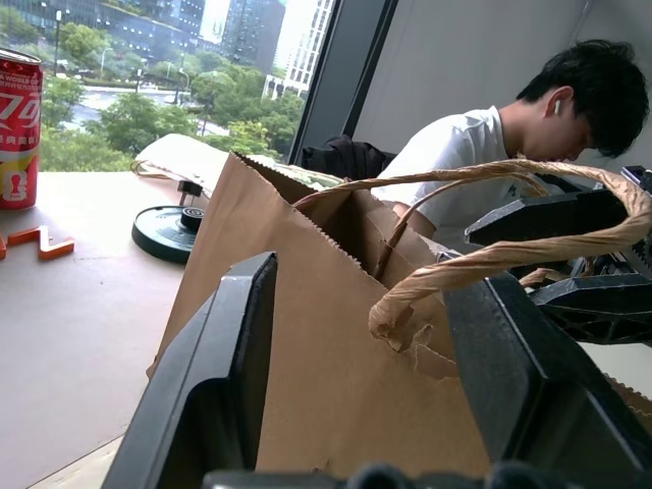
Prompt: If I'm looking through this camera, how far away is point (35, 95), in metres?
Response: The estimated depth of point (35, 95) from the camera is 0.360 m.

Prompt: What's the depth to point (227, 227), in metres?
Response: Point (227, 227) appears at a camera distance of 0.197 m.

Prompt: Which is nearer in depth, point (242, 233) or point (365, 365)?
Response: Comparing point (242, 233) and point (365, 365), the smaller distance from the camera belongs to point (365, 365).

